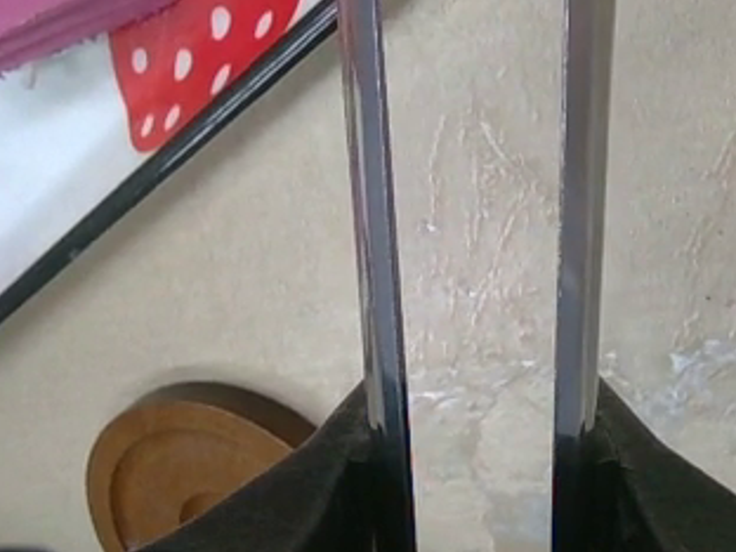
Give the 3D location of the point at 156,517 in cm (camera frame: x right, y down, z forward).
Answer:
(-6.8, 7.9, 31.3)

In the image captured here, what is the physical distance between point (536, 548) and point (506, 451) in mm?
33

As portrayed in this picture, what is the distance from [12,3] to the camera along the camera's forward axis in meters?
0.22

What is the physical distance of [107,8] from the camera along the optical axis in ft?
0.74

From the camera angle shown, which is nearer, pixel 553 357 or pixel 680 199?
pixel 680 199

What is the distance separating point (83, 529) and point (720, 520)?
0.31 metres

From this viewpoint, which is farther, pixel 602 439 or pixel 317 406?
pixel 317 406

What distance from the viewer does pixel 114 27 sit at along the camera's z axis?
0.783ft

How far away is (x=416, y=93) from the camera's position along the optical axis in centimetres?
22.4

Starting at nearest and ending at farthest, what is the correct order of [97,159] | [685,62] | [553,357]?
[685,62], [553,357], [97,159]

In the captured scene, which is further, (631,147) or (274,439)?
(274,439)

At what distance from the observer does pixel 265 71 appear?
8.65 inches

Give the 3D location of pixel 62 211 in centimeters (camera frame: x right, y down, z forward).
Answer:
(-8.6, -1.8, 27.9)

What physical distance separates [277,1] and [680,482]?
163mm

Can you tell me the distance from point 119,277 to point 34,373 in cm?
6.1

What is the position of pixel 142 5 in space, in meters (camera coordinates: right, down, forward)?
(-0.054, -0.065, 0.233)

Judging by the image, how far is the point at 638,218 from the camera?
0.688 ft

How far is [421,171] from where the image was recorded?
0.758 ft

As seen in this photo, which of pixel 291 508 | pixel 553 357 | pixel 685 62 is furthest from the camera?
pixel 553 357

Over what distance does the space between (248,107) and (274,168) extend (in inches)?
0.67

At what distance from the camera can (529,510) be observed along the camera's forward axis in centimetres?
25.6

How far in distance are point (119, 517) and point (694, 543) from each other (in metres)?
0.27

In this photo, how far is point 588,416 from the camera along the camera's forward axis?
0.377 feet
